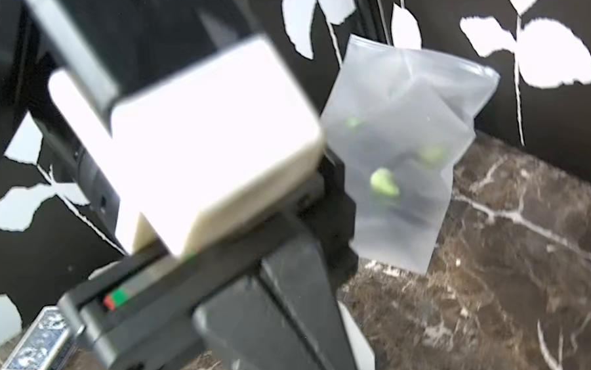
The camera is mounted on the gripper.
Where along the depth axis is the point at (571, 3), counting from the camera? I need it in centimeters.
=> 41.1 cm.
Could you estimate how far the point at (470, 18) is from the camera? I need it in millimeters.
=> 545 mm.
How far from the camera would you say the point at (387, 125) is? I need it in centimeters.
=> 54.4 cm.
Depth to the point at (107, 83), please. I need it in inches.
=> 3.0 in.
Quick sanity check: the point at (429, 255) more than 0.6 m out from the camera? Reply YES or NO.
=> NO.
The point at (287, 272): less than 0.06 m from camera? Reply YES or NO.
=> NO.
